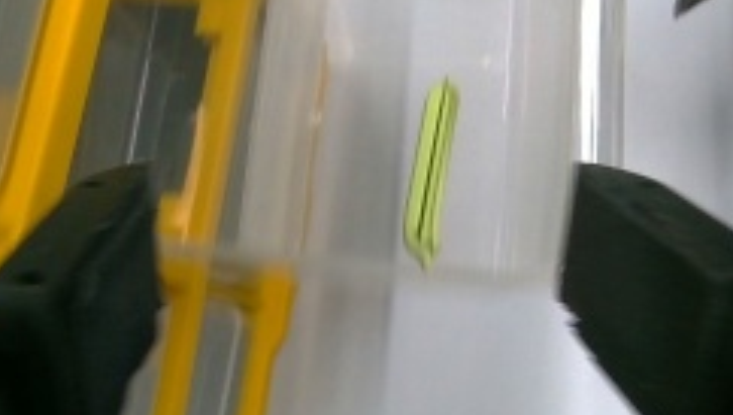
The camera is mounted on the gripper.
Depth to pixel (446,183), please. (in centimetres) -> 33.8 cm
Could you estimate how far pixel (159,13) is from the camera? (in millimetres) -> 244 mm
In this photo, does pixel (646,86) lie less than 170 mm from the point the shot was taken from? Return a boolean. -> false
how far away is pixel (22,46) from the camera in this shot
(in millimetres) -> 137 mm
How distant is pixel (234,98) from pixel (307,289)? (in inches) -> 5.0 in
